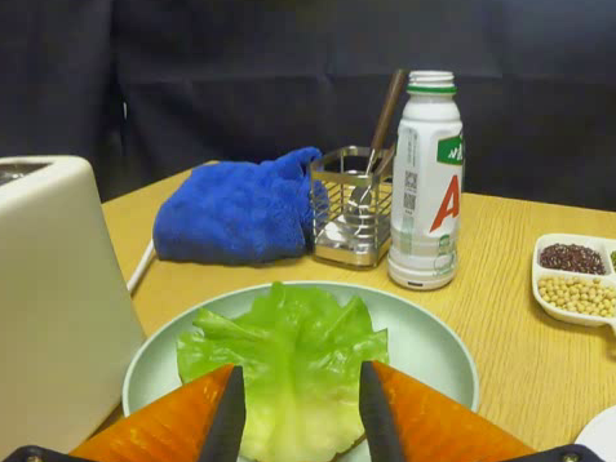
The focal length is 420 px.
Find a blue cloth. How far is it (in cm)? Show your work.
Pixel: (235, 217)
Edge pixels: (153, 227), (309, 200)
Apparent span = sqrt((309 - 153)**2 + (227 - 200)**2) = 158 px
Physical span ~ 16.1 cm
Depth = focal length * physical span / apparent span = 420 * 16.1 / 158 = 42.8 cm
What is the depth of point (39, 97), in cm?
79.1
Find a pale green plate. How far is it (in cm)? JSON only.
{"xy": [430, 356], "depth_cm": 24.0}
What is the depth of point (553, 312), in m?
0.28
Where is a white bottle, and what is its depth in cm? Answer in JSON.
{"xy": [430, 124], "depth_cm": 31.0}
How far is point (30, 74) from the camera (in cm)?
75.4
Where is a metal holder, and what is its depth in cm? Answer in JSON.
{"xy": [350, 195], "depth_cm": 40.3}
